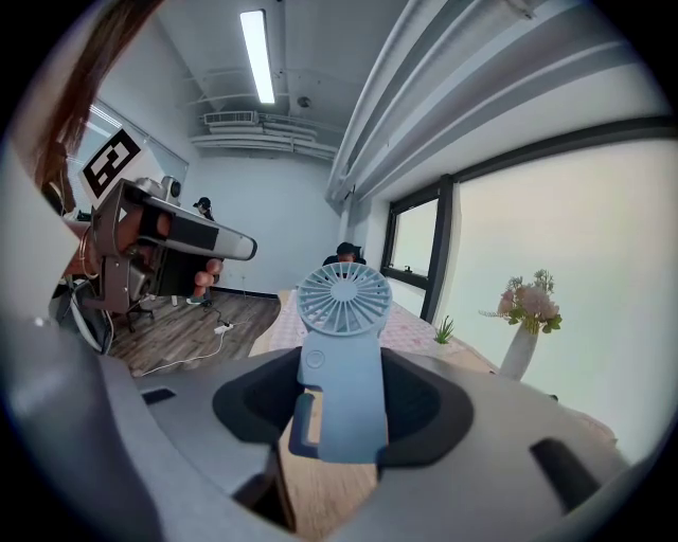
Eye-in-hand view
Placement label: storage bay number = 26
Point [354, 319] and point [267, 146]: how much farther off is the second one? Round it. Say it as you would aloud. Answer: two hundred sixteen centimetres
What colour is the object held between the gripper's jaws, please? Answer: It is light blue.
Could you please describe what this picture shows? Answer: A gripper holds a small portable fan in a room with a table, a vase of flowers by the windows, and another handheld gripper device on the left.
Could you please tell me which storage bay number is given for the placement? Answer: Bay 26
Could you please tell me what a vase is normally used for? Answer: It is normally used for holding and displaying flowers.
